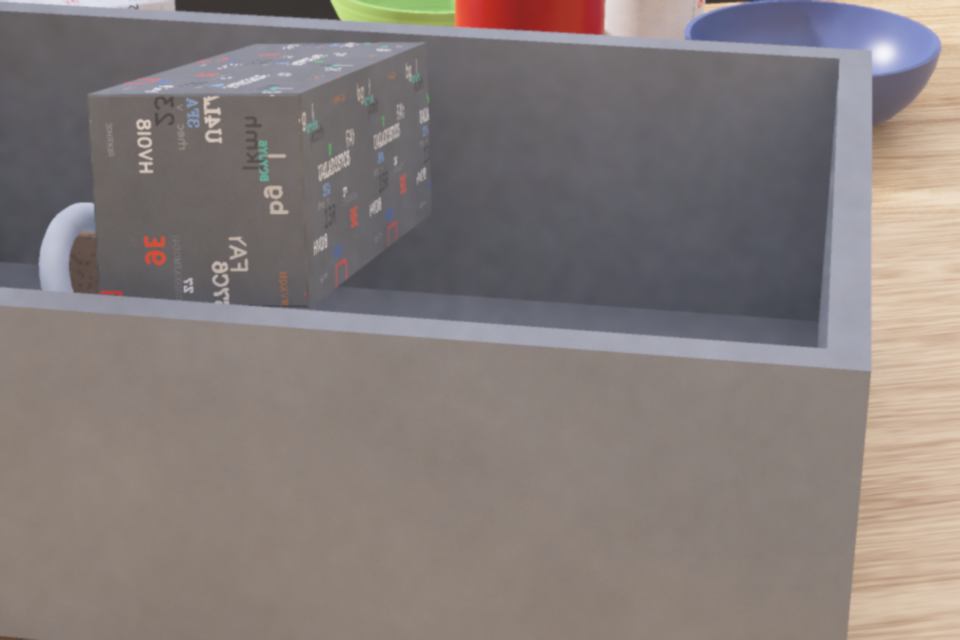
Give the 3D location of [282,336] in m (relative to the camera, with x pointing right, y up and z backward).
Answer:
(-0.059, -0.005, -0.683)

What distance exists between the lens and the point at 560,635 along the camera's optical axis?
712 millimetres

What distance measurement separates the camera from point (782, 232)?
952mm

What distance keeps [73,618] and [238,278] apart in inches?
4.91

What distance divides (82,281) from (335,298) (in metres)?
0.12

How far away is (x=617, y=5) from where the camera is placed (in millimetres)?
1258

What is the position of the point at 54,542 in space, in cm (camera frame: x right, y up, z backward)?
(-13.6, -7.1, -72.7)

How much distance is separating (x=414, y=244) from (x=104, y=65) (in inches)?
6.00

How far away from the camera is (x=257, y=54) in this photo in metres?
0.85

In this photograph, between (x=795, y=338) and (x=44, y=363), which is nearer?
(x=44, y=363)

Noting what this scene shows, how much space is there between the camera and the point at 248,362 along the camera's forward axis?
688mm

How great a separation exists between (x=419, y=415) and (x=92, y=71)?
1.137 ft

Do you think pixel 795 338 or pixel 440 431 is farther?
pixel 795 338

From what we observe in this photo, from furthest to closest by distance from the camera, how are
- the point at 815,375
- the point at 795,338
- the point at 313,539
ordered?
the point at 795,338 > the point at 313,539 > the point at 815,375

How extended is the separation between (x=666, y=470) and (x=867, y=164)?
0.596ft

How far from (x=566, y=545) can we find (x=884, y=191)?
18.53 inches

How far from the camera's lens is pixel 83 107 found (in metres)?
0.98

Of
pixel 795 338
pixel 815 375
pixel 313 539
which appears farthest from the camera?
pixel 795 338

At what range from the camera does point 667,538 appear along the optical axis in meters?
0.69

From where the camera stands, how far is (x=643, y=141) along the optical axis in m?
0.94

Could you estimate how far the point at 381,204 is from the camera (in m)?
0.81

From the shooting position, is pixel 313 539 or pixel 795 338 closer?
pixel 313 539

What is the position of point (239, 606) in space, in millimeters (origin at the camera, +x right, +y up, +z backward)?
(-77, -91, -726)
